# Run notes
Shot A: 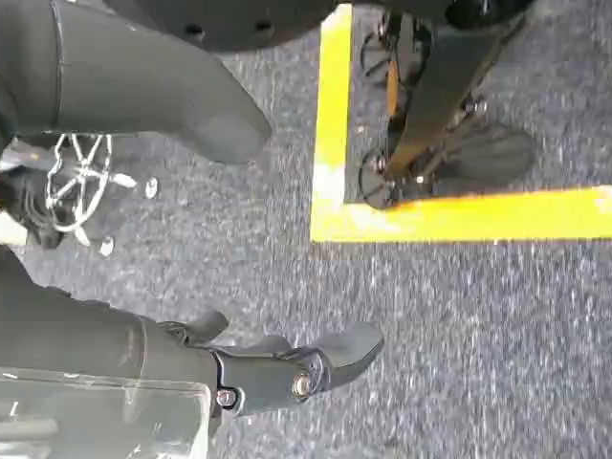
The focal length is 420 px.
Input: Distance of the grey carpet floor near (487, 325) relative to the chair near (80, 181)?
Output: 104.3 cm
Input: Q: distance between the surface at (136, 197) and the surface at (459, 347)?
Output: 78.1 cm
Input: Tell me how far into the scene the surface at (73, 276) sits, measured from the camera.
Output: 105.8 cm
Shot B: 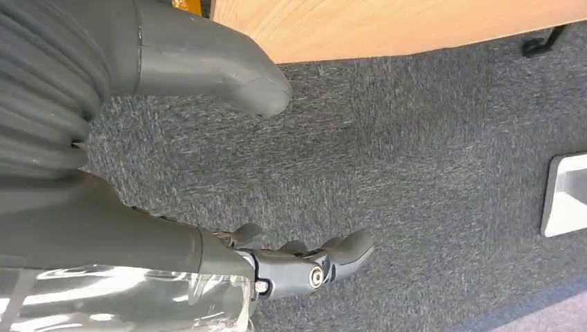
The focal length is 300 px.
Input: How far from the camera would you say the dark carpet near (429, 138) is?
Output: 100.5 cm
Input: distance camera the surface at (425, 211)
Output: 107.1 cm
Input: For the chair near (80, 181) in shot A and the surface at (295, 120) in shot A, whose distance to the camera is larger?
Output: the chair near (80, 181) in shot A
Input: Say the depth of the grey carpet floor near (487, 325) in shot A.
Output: 59.1 cm
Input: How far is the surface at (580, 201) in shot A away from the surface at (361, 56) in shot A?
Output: 41.7 cm
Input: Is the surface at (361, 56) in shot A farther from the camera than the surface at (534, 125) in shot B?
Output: no
